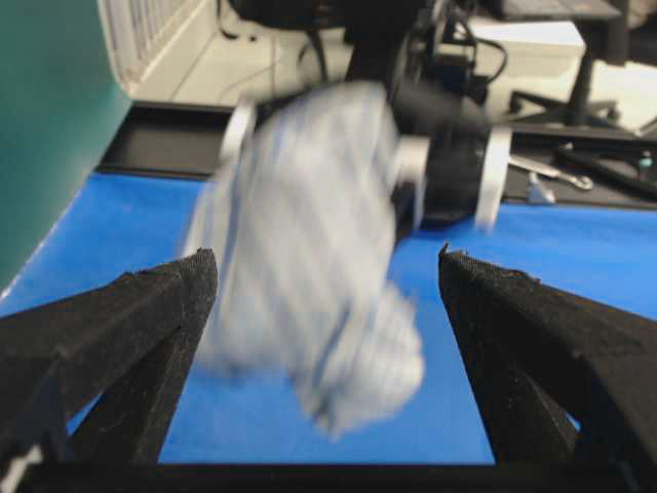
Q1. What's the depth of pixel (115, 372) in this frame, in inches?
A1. 4.1 in

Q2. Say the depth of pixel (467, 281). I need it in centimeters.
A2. 14.1 cm

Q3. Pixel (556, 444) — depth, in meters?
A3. 0.123 m

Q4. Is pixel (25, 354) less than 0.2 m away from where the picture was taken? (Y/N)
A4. Y

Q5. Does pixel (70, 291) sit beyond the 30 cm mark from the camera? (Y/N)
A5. Y

